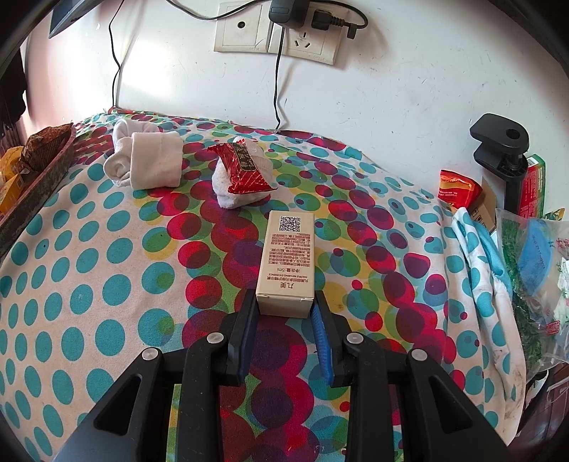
In terms of the image's left and right, which way does the small beige carton at [285, 284] go to reach the polka-dot cloth at [113, 272]?
Answer:
Left
Is the small beige carton at [285, 284] skinnier than 1.4 cm?
Answer:
Nope
